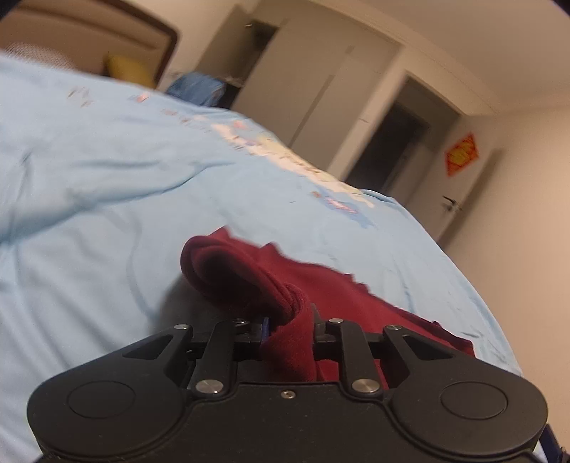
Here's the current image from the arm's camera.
- the spot at column 130, row 230 distance to camera (meters): 0.21
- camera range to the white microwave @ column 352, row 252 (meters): White microwave not visible
